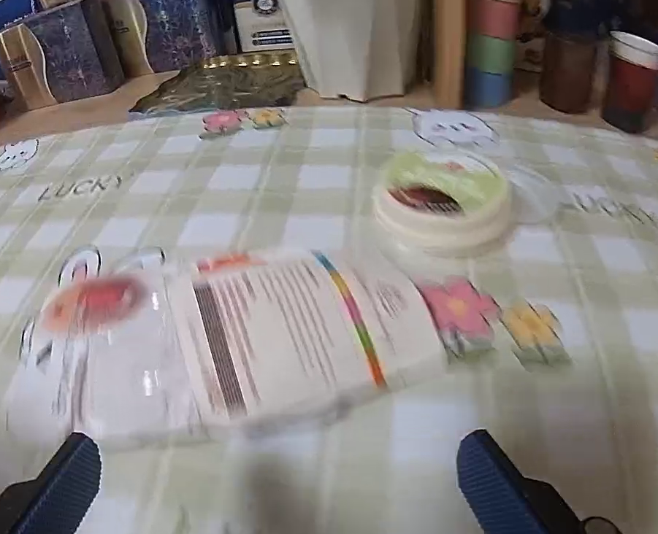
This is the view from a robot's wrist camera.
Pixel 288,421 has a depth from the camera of 178 mm.
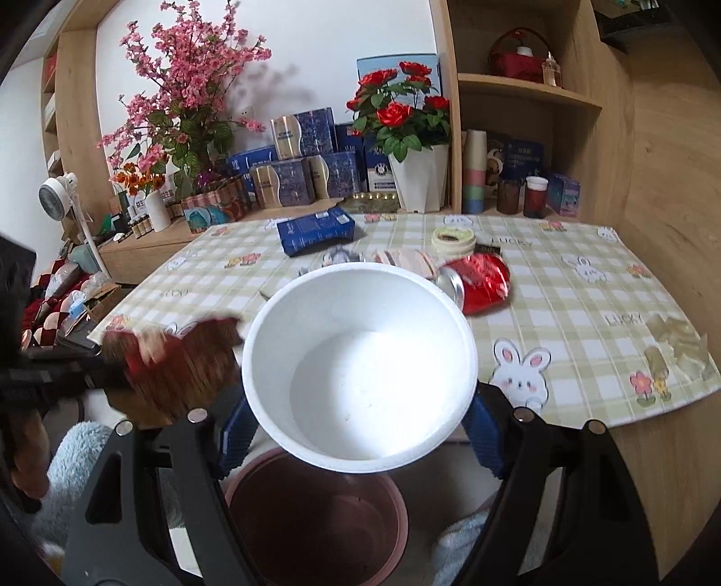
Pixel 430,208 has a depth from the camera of 730 mm.
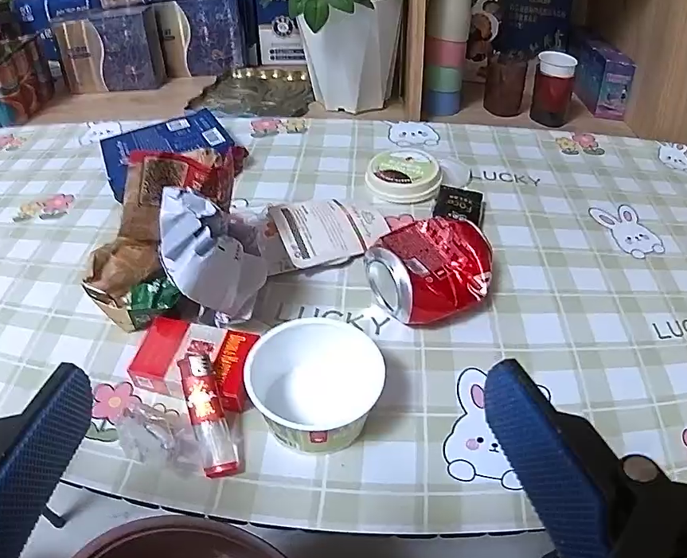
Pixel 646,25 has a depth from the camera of 638 mm.
